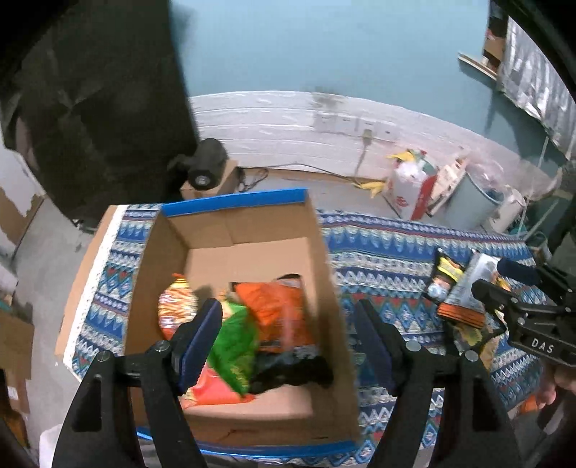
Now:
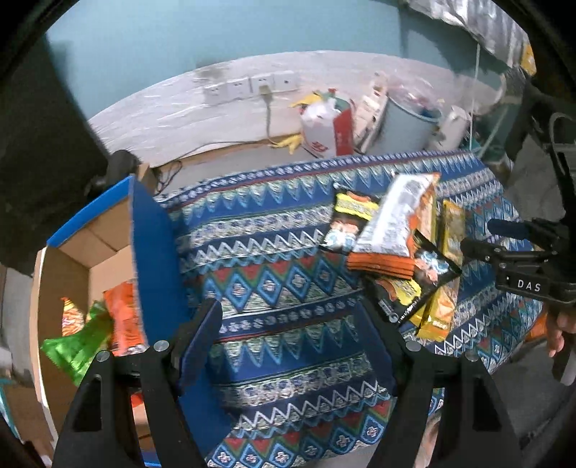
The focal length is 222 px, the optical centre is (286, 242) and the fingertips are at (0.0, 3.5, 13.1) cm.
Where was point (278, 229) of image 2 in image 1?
[397, 273]
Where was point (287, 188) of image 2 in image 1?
[406, 241]
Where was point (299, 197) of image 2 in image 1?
[413, 251]
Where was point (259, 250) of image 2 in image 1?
[384, 285]
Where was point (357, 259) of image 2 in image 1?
[446, 308]
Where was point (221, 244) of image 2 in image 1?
[358, 273]
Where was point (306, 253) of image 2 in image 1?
[412, 296]
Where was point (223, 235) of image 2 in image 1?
[361, 266]
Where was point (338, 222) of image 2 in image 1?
[438, 278]
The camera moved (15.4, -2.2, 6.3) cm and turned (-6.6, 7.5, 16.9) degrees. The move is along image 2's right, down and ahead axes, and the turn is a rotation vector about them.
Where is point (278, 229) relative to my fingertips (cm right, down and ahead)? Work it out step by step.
Same point in image 1: (397, 273)
Lens distortion: too large to triangulate
Estimated depth ≈ 29.6 cm
Right of the camera = (x − centre x) × depth / focal length = (278 − 286) × 29.6 / 222 = -1.1 cm
Down from the camera = (y − centre y) × depth / focal length = (229 − 242) × 29.6 / 222 = -1.7 cm
Offset = (right, down, depth) − fingertips = (-1.1, -1.7, 29.6) − (0.0, 3.5, 13.1) = (-1.1, -5.2, 16.5) cm
If I closed now, would that point be between the fingertips? no
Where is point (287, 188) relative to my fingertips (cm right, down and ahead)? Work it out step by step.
Same point in image 1: (406, 241)
Lens distortion: too large to triangulate
Estimated depth ≈ 31.8 cm
Right of the camera ≈ 0.1 cm
Down from the camera ≈ -8.0 cm
Offset = (right, down, depth) − fingertips = (0.1, -8.0, 31.8) − (0.0, 3.5, 13.1) = (0.1, -11.5, 18.7) cm
If I closed now, would that point be between the fingertips? no
